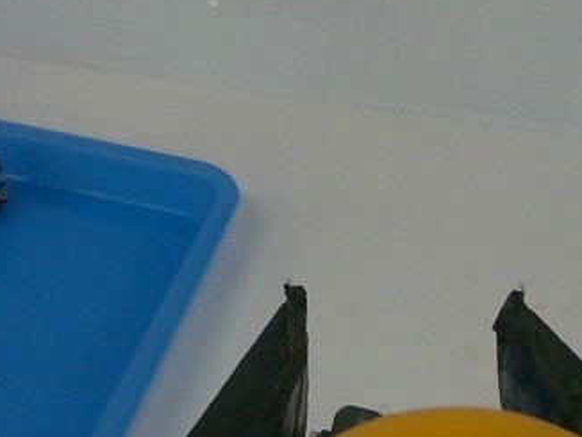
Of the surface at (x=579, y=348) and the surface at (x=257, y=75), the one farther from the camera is the surface at (x=257, y=75).
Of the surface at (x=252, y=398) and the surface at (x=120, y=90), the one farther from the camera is the surface at (x=120, y=90).
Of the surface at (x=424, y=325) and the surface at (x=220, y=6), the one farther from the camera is the surface at (x=220, y=6).
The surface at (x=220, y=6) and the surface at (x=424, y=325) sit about 33.1 cm from each other.
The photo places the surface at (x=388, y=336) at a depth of 41.0 cm.
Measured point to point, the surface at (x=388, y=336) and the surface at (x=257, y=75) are 29.4 cm apart.
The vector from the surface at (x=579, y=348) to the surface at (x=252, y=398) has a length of 37.9 cm.
